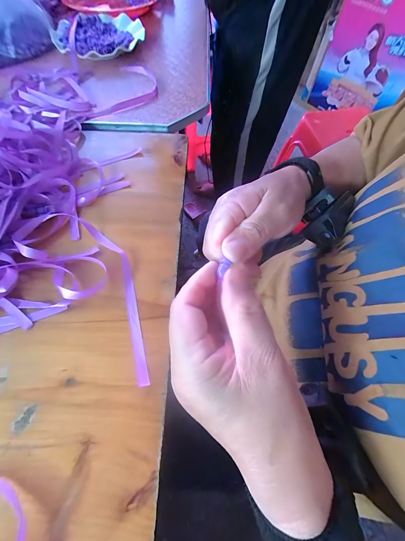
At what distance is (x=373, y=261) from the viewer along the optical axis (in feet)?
0.600

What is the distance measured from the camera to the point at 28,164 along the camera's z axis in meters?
0.301

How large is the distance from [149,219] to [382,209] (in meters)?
0.240

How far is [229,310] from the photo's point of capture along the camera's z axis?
0.427 feet

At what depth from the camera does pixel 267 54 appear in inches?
21.83

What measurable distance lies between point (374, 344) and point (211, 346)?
117mm

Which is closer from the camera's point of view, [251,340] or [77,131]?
[251,340]

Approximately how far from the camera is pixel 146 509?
6.84 inches

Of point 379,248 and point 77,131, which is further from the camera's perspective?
point 77,131

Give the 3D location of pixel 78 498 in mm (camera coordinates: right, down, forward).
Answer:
(-95, 175, 177)

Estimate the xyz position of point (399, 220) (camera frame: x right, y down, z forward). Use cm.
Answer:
(14.9, -3.8, 17.5)

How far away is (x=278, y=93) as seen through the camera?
0.676 meters

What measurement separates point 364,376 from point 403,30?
192.3 cm

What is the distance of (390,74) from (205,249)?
190.9 centimetres

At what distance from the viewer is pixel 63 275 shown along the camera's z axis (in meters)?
0.254

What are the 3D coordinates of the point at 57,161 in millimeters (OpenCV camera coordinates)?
(-204, -154, 326)

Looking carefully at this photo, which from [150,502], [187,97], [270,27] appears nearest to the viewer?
[150,502]

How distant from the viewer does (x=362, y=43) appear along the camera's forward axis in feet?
4.397

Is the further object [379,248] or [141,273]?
[141,273]

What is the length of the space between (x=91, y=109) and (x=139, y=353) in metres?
0.417

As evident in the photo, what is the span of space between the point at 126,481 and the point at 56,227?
0.874ft

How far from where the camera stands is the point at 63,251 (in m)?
0.275

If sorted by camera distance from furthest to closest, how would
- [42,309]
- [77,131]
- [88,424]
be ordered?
1. [77,131]
2. [42,309]
3. [88,424]
